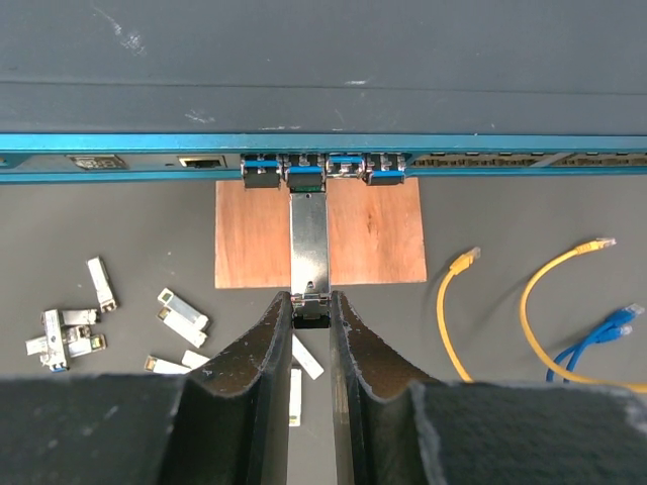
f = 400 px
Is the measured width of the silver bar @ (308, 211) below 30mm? yes
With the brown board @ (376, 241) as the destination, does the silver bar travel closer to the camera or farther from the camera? farther
